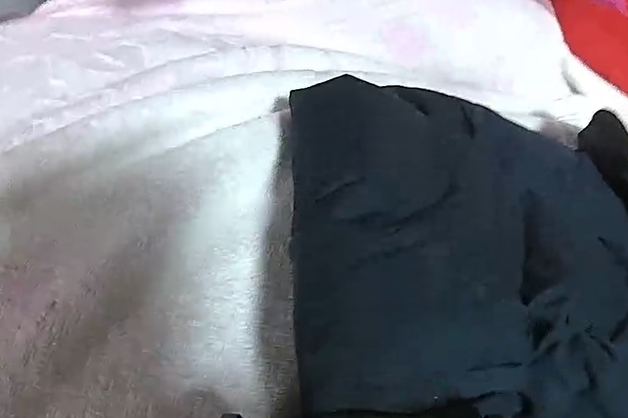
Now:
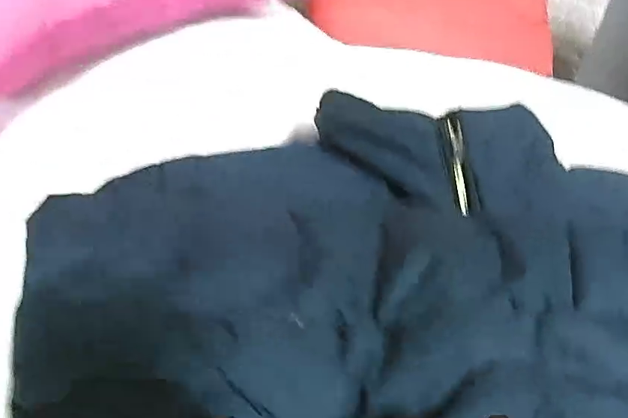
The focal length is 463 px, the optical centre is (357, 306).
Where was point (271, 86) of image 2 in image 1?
[532, 69]
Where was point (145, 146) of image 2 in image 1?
[402, 63]
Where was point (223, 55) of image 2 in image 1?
[500, 14]
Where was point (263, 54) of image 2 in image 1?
[531, 33]
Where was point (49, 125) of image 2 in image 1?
out of view
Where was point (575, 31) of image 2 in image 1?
out of view
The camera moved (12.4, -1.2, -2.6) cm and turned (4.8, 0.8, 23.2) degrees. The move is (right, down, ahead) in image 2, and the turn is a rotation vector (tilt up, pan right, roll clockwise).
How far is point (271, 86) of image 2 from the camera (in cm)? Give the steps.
Same point in image 1: (532, 69)
Lens distortion: too large to triangulate
Depth: about 34.9 cm
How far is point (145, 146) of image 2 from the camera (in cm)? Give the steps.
Same point in image 1: (402, 63)
Lens distortion: too large to triangulate
Depth: about 30.6 cm
